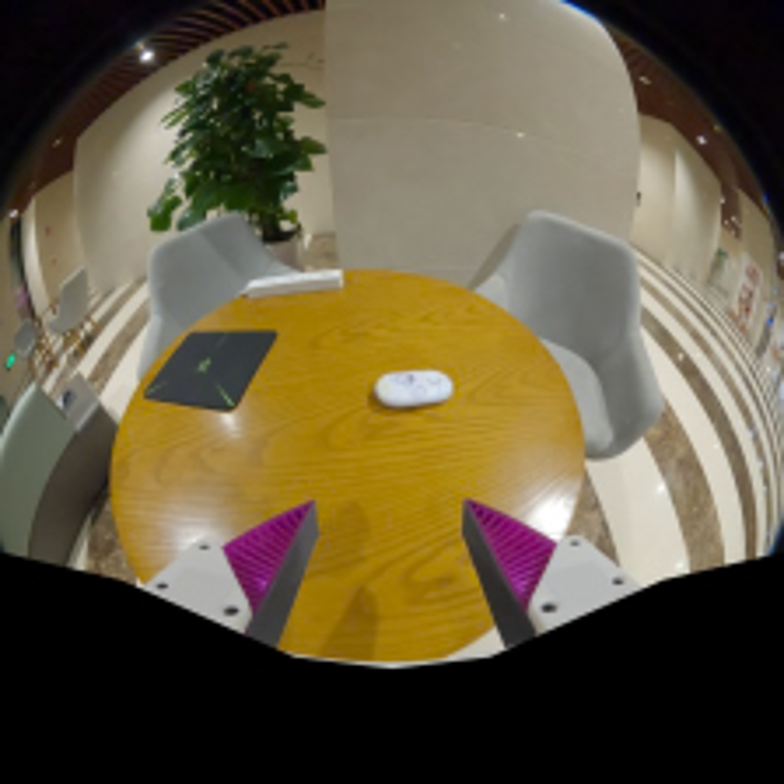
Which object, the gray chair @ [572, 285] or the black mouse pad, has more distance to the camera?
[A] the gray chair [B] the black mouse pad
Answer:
[A]
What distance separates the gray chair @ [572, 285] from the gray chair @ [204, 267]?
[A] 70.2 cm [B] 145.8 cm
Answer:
[B]
